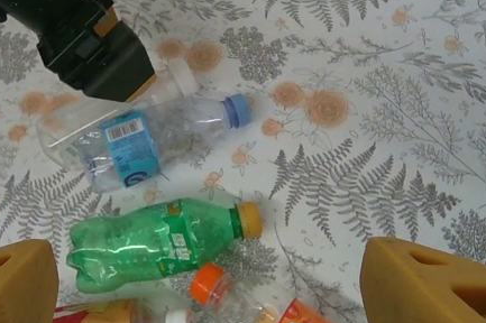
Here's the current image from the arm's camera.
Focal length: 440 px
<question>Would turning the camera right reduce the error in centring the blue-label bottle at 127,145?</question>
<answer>no</answer>
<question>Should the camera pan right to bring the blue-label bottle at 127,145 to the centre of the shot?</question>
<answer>no</answer>
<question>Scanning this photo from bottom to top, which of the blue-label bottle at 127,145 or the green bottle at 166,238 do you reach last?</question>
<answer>the blue-label bottle</answer>
